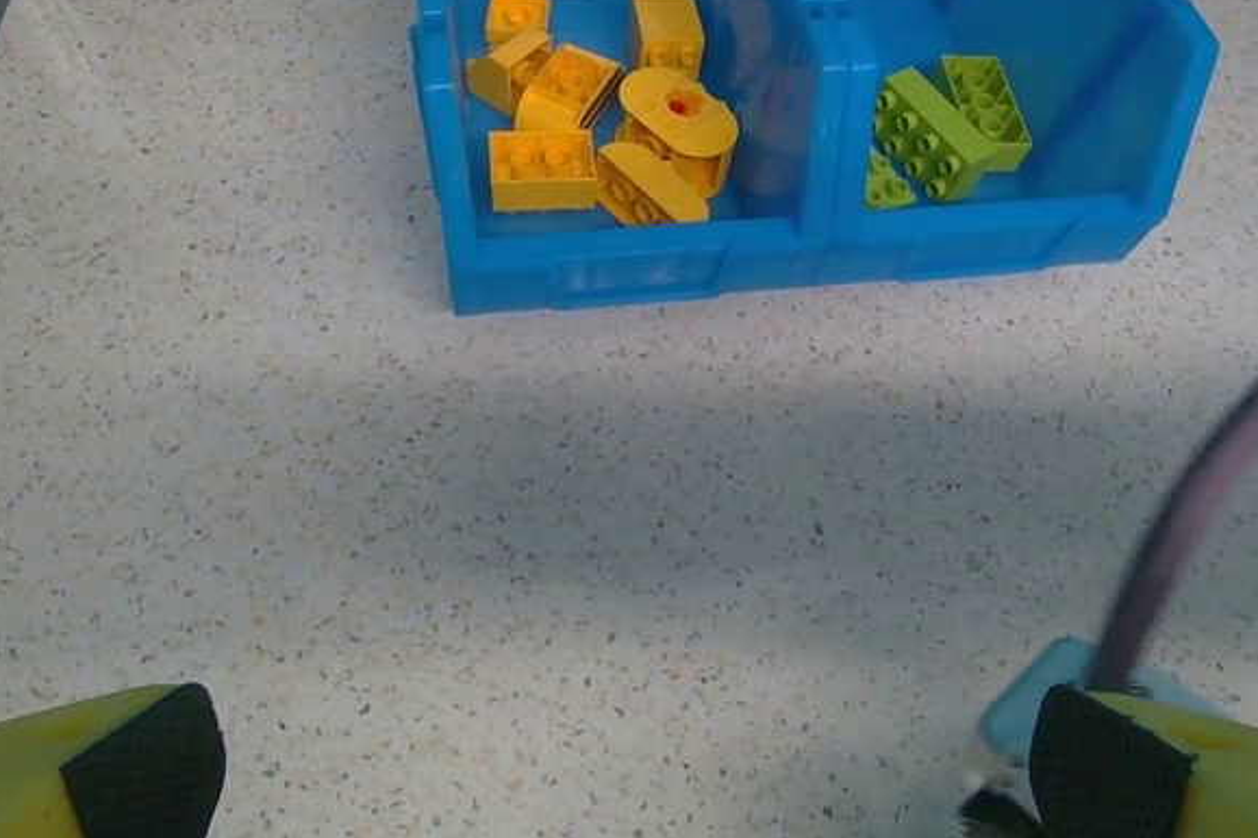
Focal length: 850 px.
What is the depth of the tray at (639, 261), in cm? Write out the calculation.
Actual size ≈ 30.5 cm
Edges: (422, 108), (1202, 108)
Apparent size = 1202 − 422 = 780 px
Depth = focal length × actual size / apparent size = 850 × 30.5 / 780 = 33.2 cm
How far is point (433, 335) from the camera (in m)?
0.372
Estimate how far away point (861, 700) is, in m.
0.313
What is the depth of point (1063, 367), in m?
0.388
